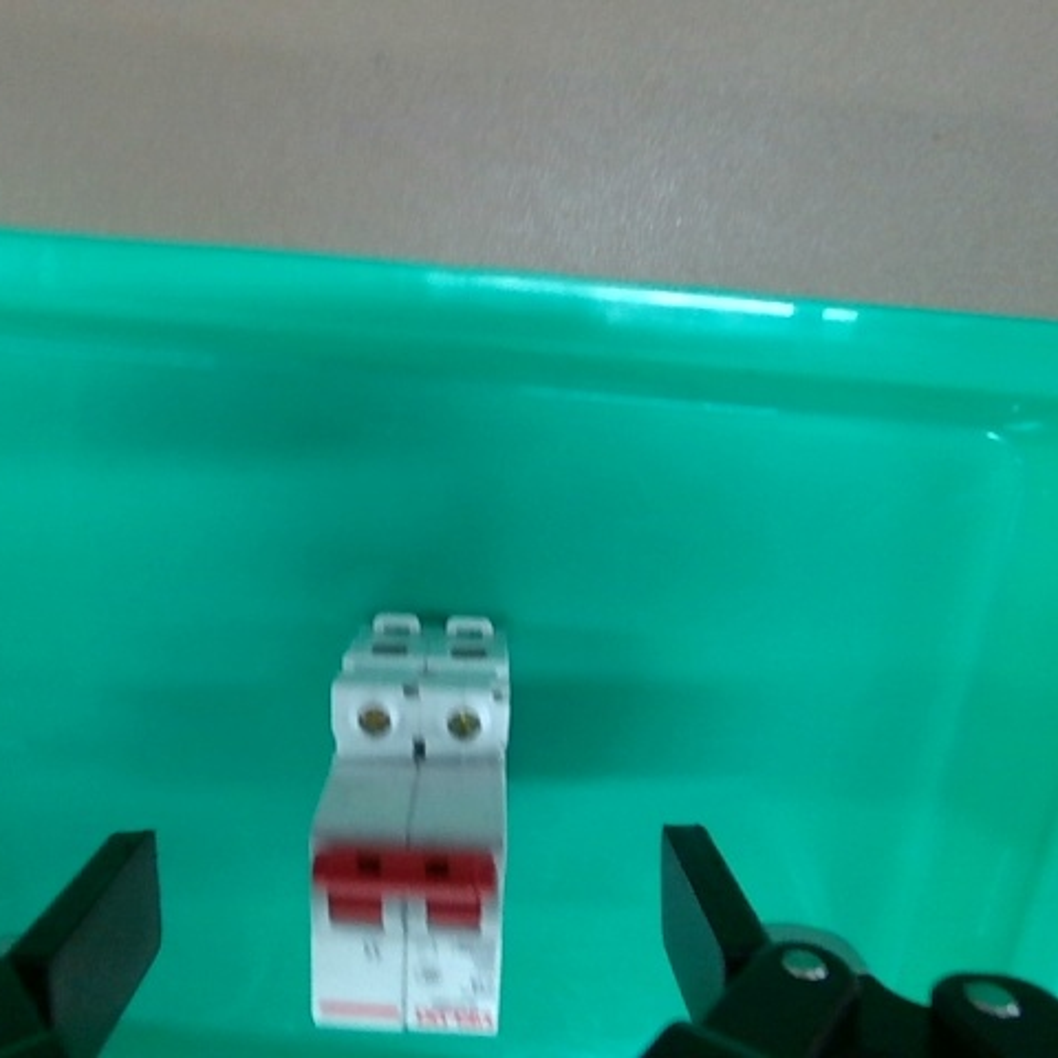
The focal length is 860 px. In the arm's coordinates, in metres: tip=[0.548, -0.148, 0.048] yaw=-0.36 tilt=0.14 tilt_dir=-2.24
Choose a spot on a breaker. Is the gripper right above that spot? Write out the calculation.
Breaker: at (408, 821)
Where the gripper would land: (409, 842)
Gap right in the picture ≈ 0.001 m
Gap up in the picture ≈ 0.007 m
Picture right, in the arm's axes = (cos(yaw), sin(yaw)) = (cos(-0.36), sin(-0.36)) = (0.936, -0.352)
Picture up, in the arm's axes = (-sin(yaw), cos(yaw)) = (0.352, 0.936)
Move = gap right × picture right + gap up × picture up = 0.001 × (0.936, -0.352) + 0.007 × (0.352, 0.936) = (0.003, 0.006) m
New position = tip + move = (0.548, -0.148) + (0.003, 0.006) = (0.551, -0.142) m
Distance to move = √(0.003² + 0.006²) = 0.007 m
Lined up (within 0.02 m)? 0.007 < 0.02, so yes
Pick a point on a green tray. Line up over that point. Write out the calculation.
Green tray: at (821, 563)
Where the gripper would land: (409, 842)
Gap right in the picture ≈ 0.094 m
Gap up in the picture ≈ 0.041 m
Picture right, in the arm's axes = (cos(yaw), sin(yaw)) = (cos(-0.36), sin(-0.36)) = (0.936, -0.352)
Picture up, in the arm's axes = (-sin(yaw), cos(yaw)) = (0.352, 0.936)
Move = gap right × picture right + gap up × picture up = 0.094 × (0.936, -0.352) + 0.041 × (0.352, 0.936) = (0.102, 0.005) m
New position = tip + move = (0.548, -0.148) + (0.102, 0.005) = (0.650, -0.143) m
Distance to move = √(0.102² + 0.005²) = 0.102 m
Lined up before moving (within 0.02 m)? 0.102 ≥ 0.02, so no
